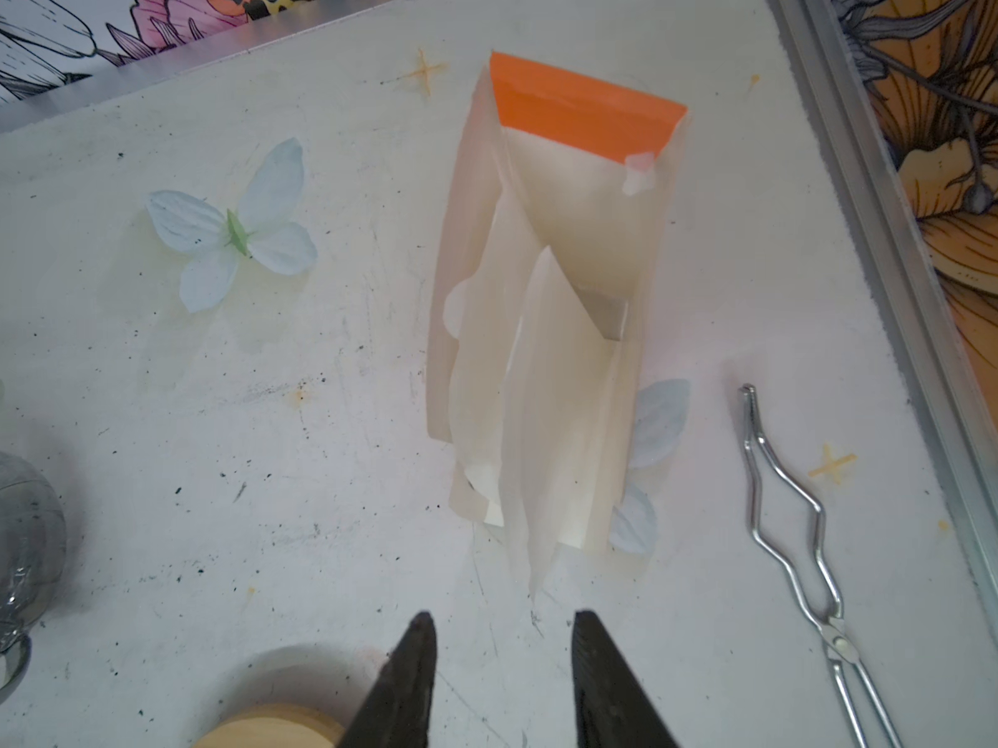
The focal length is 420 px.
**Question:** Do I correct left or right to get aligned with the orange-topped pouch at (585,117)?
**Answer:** right

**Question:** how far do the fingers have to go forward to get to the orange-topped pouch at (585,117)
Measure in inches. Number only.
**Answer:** 2.4

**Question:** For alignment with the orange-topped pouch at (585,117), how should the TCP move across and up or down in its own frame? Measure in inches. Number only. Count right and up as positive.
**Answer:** 0.9, 3.9

